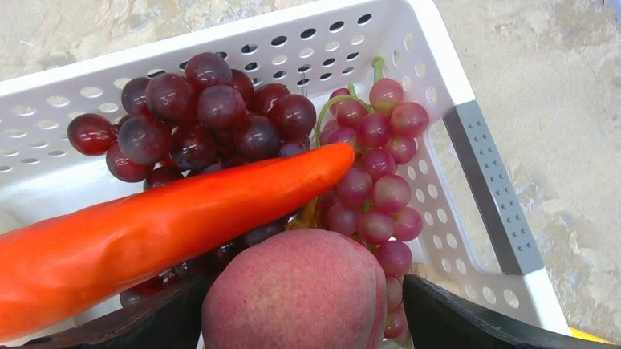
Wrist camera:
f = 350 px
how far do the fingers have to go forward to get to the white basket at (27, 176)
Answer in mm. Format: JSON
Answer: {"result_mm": 77}
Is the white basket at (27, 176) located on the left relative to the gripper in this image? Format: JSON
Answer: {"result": true}
